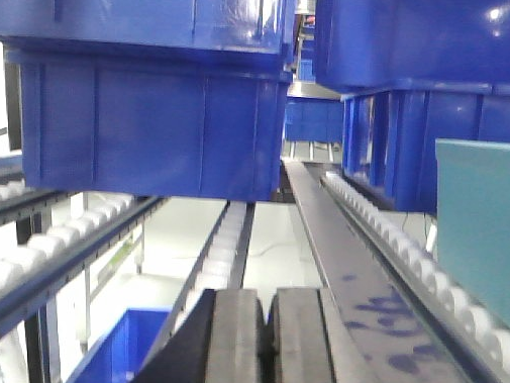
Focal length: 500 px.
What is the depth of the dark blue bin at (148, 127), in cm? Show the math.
Actual span ≈ 31.8 cm
Edges: (22, 119), (280, 136)
Apparent span = √((280 − 22)² + (136 − 119)²) = 259 px
Depth = focal length × actual span ÷ apparent span = 500 × 31.8 ÷ 259 = 61.4 cm
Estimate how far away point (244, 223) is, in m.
0.597
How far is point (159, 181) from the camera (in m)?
0.648
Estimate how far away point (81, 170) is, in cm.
64.5
